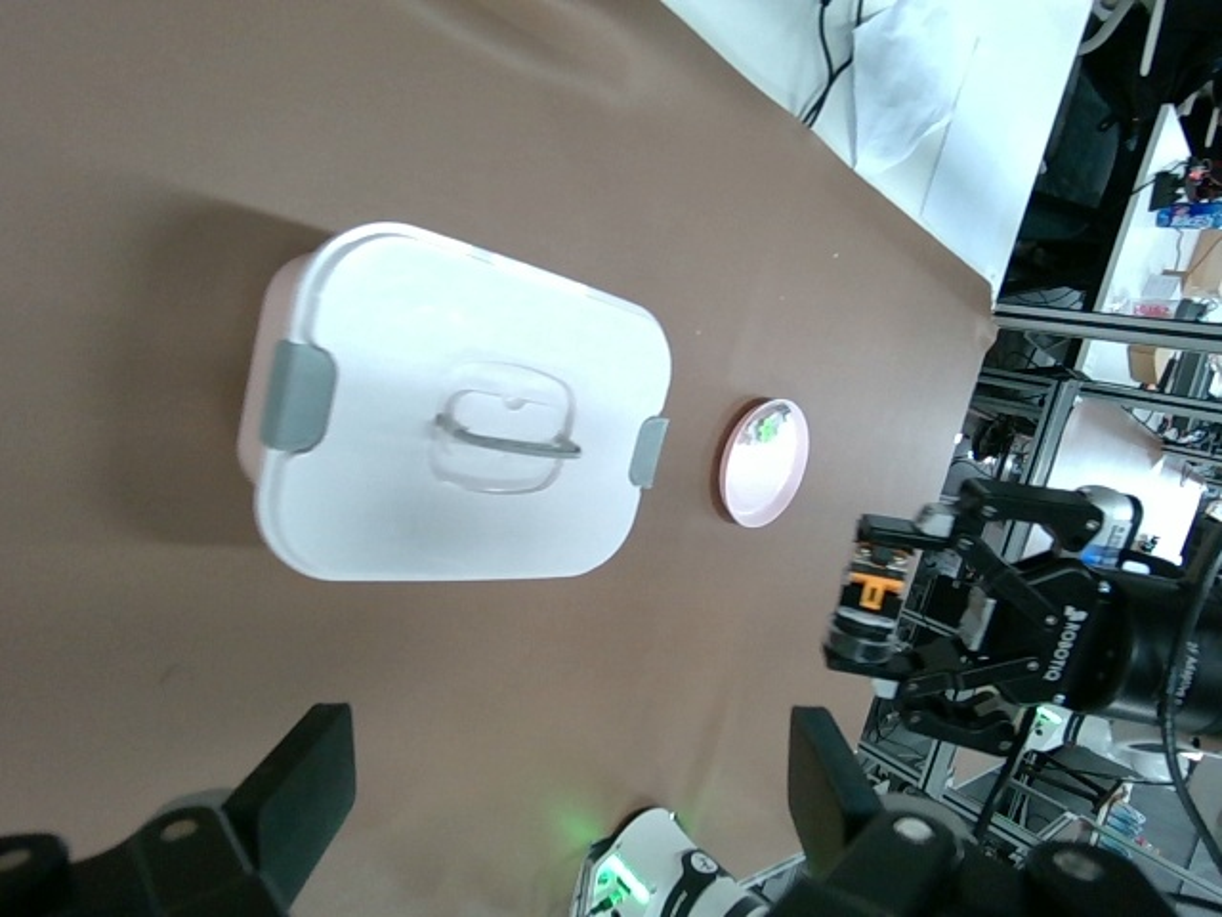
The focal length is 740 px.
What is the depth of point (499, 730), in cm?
84.7
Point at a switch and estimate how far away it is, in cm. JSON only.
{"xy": [873, 589], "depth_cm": 34.9}
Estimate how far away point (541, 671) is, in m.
0.868
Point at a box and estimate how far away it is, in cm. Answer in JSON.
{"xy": [382, 499], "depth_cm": 50.0}
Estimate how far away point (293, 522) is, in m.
0.461
